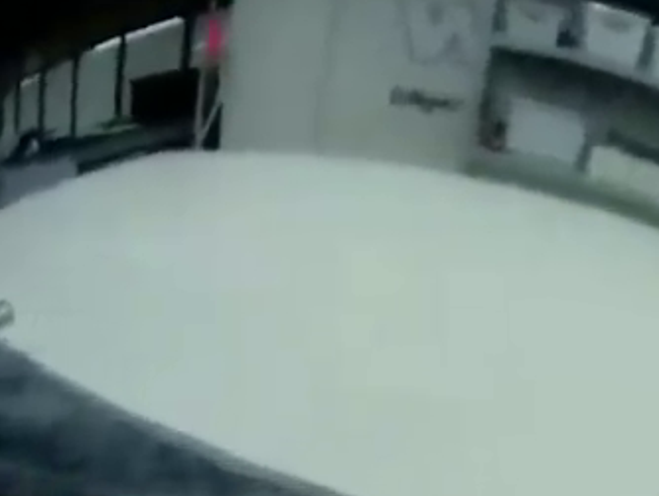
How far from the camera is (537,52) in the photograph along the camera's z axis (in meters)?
1.518

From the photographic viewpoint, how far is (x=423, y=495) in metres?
0.133

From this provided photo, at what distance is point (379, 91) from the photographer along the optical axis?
247.9cm

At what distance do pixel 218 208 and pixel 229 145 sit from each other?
248.1 cm

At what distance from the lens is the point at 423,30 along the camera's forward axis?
2.269 meters

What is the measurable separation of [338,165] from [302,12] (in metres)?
2.083

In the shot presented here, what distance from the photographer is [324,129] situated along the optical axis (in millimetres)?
2582

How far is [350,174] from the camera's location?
28.34 inches

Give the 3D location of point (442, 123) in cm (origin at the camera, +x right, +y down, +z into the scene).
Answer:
(63.2, -77.1, 238.6)

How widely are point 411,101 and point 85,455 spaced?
100.29 inches

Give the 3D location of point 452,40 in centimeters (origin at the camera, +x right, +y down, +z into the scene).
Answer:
(63.3, -127.8, 221.6)

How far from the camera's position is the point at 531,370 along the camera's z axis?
207mm

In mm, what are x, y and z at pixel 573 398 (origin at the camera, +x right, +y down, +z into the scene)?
(128, 76, 183)

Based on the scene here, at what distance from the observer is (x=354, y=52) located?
2.458 metres

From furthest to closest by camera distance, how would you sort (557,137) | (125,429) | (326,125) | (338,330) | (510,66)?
(326,125) > (510,66) > (557,137) > (338,330) > (125,429)

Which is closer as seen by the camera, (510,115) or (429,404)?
(429,404)

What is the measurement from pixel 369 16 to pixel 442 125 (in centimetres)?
86.2

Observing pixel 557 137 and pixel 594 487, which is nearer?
pixel 594 487

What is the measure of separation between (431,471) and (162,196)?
553 mm

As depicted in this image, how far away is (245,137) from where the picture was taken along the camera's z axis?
276.6 cm

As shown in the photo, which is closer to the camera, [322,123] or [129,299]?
[129,299]

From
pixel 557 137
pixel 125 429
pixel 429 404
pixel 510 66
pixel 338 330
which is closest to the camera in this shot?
pixel 125 429

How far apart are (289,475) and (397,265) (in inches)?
8.74
